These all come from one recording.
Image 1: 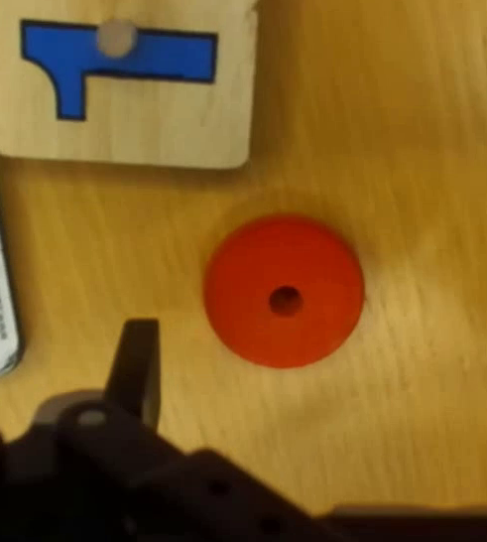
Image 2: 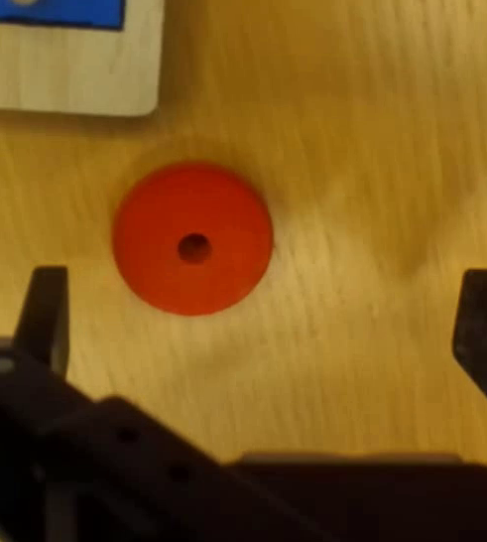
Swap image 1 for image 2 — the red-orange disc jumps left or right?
left
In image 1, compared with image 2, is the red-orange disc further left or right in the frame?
right
